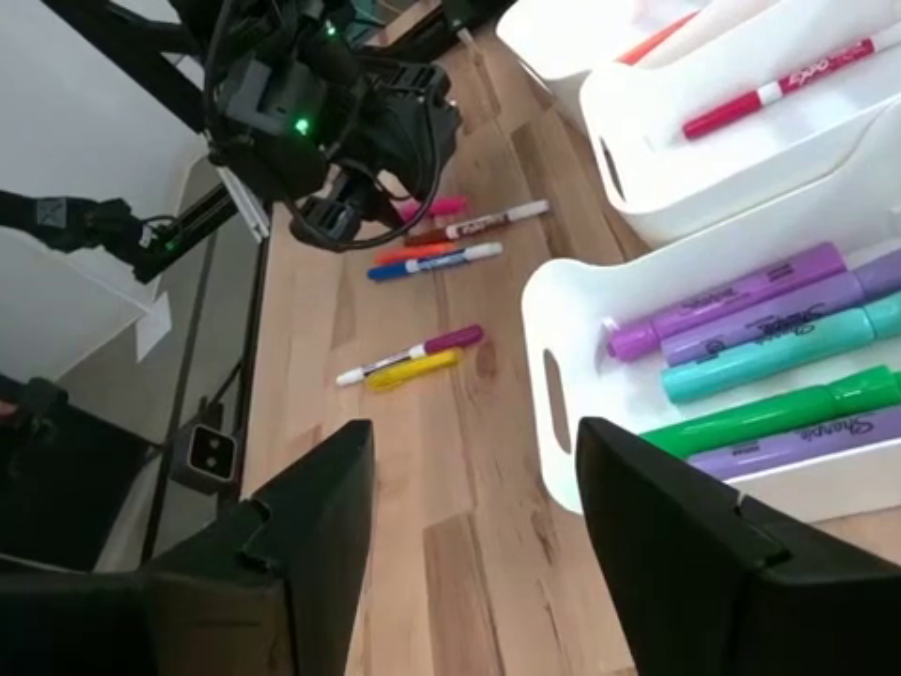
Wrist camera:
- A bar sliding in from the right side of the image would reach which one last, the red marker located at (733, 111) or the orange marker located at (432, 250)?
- the orange marker
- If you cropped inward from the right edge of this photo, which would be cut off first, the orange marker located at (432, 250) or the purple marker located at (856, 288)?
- the purple marker
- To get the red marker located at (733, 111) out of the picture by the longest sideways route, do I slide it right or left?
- left
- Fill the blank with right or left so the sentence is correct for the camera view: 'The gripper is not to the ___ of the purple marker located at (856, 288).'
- right
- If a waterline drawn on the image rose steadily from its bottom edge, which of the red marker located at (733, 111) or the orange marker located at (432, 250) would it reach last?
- the red marker
